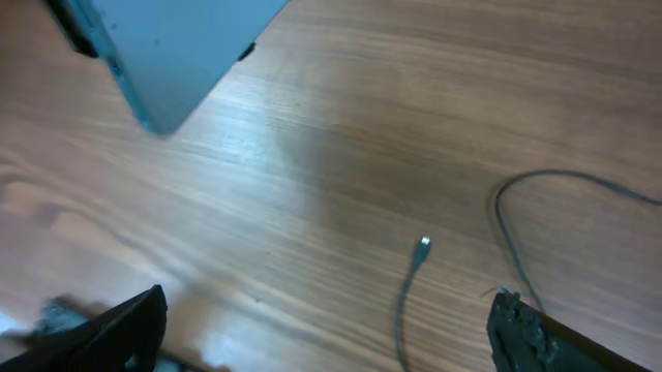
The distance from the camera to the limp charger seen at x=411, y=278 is 39.9 centimeters.
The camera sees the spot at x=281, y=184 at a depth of 45.7 centimeters.
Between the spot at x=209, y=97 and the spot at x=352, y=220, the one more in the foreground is the spot at x=352, y=220.
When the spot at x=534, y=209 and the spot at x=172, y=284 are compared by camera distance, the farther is the spot at x=172, y=284.
